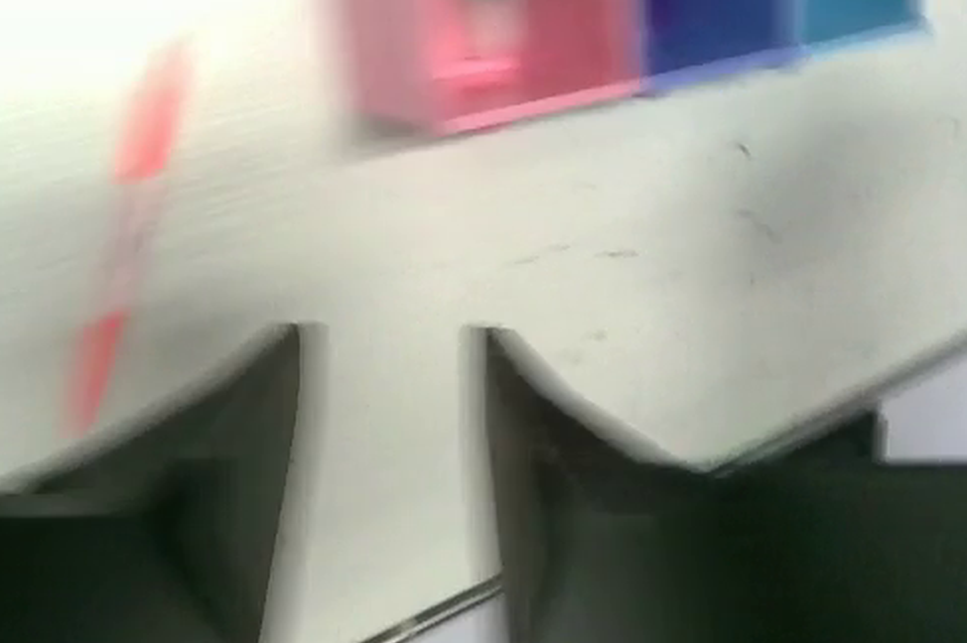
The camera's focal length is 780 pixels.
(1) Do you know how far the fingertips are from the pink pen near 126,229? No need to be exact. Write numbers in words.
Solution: One hundred forty-eight millimetres.
